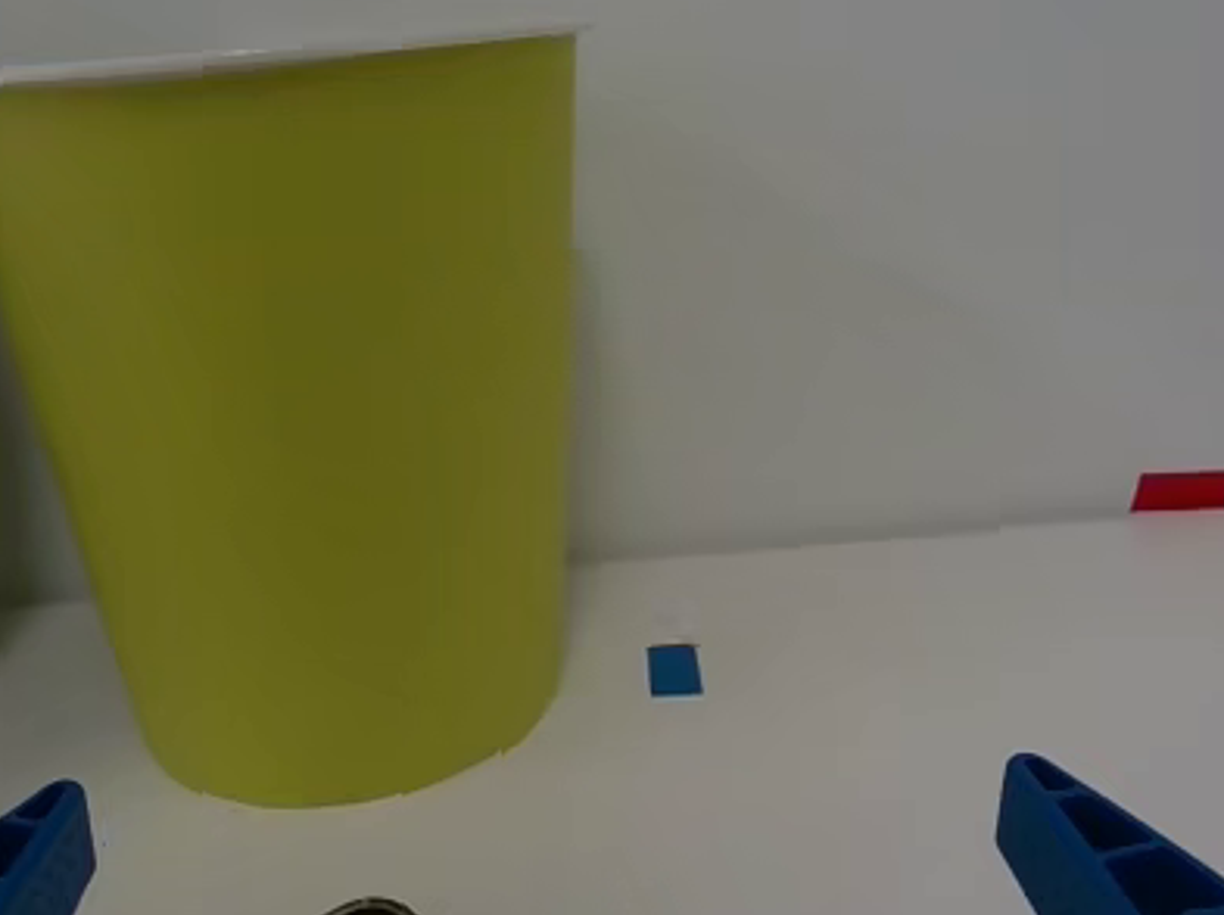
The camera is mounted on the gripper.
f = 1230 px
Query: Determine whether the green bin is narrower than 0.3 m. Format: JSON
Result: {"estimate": true}
